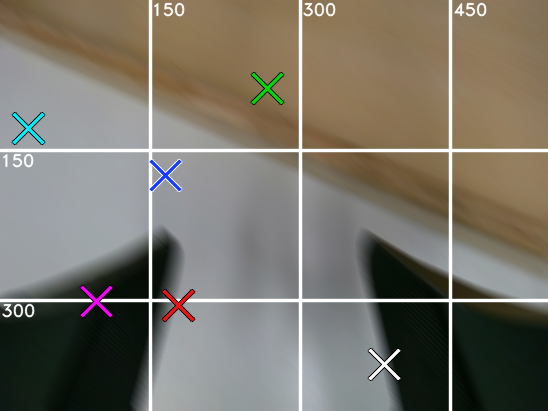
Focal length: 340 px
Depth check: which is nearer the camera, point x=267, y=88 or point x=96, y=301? Point x=96, y=301
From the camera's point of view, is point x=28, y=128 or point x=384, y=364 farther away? Point x=28, y=128
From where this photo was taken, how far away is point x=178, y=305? 23.9 cm
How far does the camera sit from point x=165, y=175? 25.8 cm
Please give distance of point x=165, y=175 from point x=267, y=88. 10.1 cm
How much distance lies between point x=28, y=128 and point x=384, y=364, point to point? 34.2 cm
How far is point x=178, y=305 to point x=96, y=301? 16.4 cm
